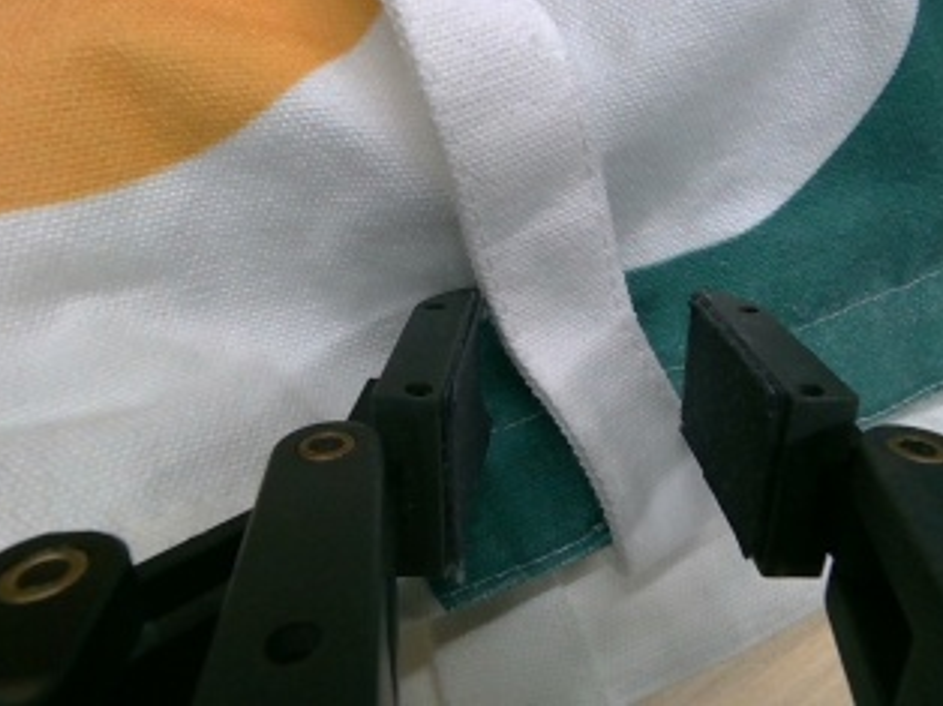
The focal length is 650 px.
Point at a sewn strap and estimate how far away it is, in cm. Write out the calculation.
Position in the image: (482, 40)
Edges: (480, 289), (614, 243)
Apparent size = √((614 − 480)² + (289 − 243)²) = 142 px
Real size ≈ 2.1 cm
Distance = focal length × real size ÷ apparent size = 650 × 2.1 ÷ 142 = 9.6 cm
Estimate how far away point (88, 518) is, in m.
0.083
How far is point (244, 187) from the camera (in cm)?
9.5
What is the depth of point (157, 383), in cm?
8.7
